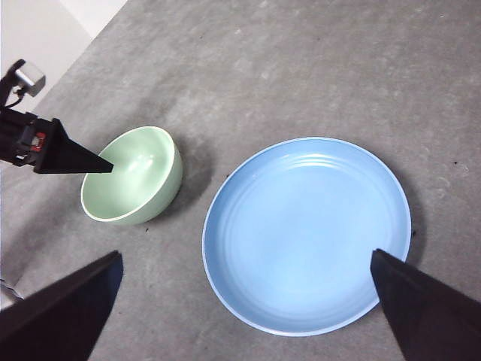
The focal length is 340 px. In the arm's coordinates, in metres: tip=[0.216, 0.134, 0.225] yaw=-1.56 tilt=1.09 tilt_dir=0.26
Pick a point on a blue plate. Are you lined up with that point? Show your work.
Blue plate: pixel (297, 219)
Spot straight below the gripper: (355, 360)
Error right in the picture ≈ -0.031 m
Error up in the picture ≈ 0.126 m
Picture right, in the arm's axes = (cos(yaw), sin(yaw)) = (cos(-1.56), sin(-1.56)) = (0.011, -1.000)
Picture up, in the arm's axes = (-sin(yaw), cos(yaw)) = (1.000, 0.011)
Move = error right × picture right + error up × picture up = -0.031 × (0.011, -1.000) + 0.126 × (1.000, 0.011) = (0.126, 0.032) m
Target = tip + move = (0.216, 0.134) + (0.126, 0.032) = (0.342, 0.166) m
Length of the move = √(0.126² + 0.032²) = 0.130 m
Lined up (within 0.02 m)? 0.130 ≥ 0.02, so no
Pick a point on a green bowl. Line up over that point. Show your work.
Green bowl: pixel (128, 195)
Spot straight below the gripper: (355, 360)
Error right in the picture ≈ -0.260 m
Error up in the picture ≈ 0.214 m
Picture right, in the arm's axes = (cos(yaw), sin(yaw)) = (cos(-1.56), sin(-1.56)) = (0.011, -1.000)
Picture up, in the arm's axes = (-sin(yaw), cos(yaw)) = (1.000, 0.011)
Move = error right × picture right + error up × picture up = -0.260 × (0.011, -1.000) + 0.214 × (1.000, 0.011) = (0.211, 0.262) m
Target = tip + move = (0.216, 0.134) + (0.211, 0.262) = (0.427, 0.396) m
Length of the move = √(0.211² + 0.262²) = 0.336 m
Lined up already (within 0.02 m)? 0.336 ≥ 0.02, so no
